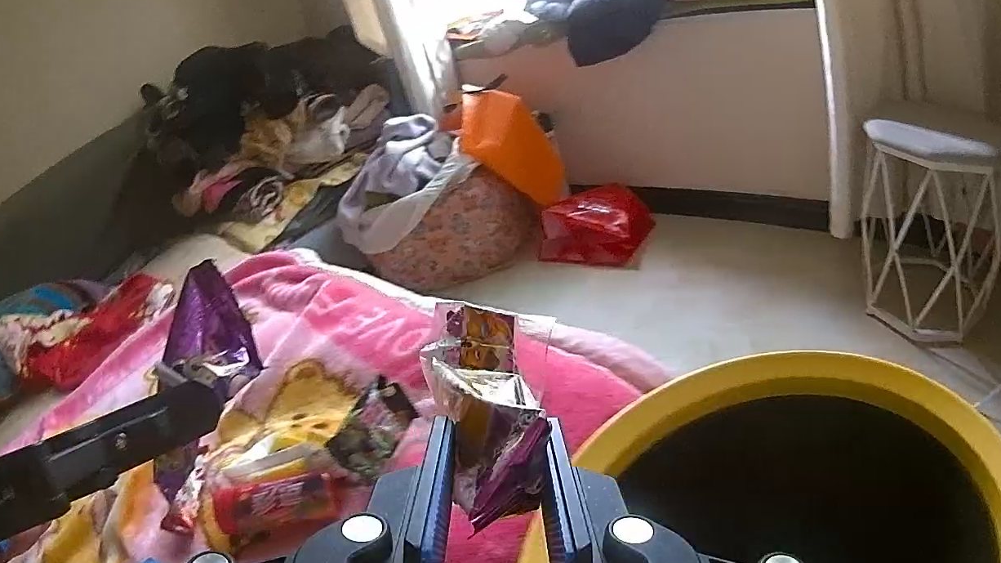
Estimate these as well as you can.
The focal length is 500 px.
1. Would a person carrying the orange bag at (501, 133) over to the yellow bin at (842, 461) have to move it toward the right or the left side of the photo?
right
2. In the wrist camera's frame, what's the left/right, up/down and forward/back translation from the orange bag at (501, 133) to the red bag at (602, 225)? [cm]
30.0cm right, 28.8cm down, 1.3cm back
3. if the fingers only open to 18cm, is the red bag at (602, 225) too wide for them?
yes
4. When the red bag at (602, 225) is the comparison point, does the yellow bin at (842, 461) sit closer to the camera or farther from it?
closer
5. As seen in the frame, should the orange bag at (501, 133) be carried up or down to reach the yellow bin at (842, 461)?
down
